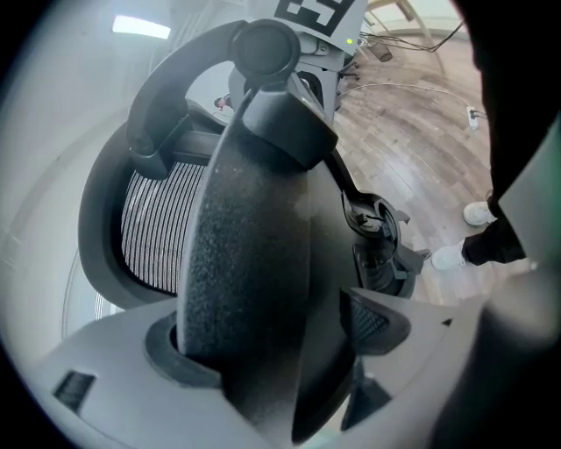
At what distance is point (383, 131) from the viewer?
2.564ft

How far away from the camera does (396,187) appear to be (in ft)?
2.28

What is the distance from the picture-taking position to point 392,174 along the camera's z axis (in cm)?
72.6

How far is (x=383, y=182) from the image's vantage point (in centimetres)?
78.5

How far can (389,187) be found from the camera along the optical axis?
2.433ft

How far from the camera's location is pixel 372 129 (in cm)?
87.2

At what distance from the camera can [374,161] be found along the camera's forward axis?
857 mm

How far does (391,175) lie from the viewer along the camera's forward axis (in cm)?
73.2

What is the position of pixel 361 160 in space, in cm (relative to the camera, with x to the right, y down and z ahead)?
(69.1, -55.1, 96.9)

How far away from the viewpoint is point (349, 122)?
1124mm
